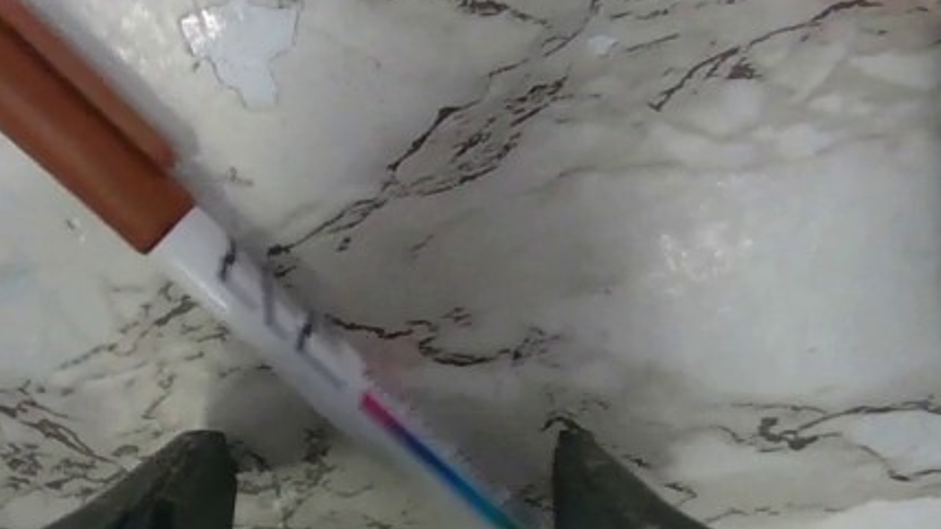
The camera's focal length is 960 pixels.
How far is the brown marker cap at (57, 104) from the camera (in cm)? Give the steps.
Physical size ≈ 1.4 cm
Opposite edges: (21, 147), (90, 68)
Size in pixels = √((90 - 21)² + (147 - 68)²) = 105 px
Depth = focal length · physical size / size in pixels = 960 · 1.4 / 105 = 12.8 cm
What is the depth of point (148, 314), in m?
0.145
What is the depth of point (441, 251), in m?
0.139
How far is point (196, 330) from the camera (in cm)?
14.6
